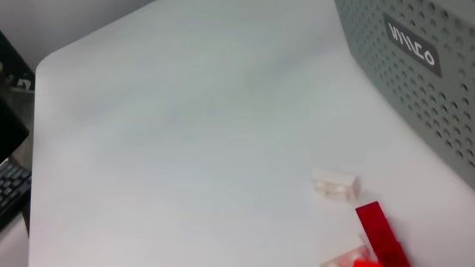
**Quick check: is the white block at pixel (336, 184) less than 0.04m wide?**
Yes.

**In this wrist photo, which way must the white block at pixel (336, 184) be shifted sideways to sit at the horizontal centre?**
left

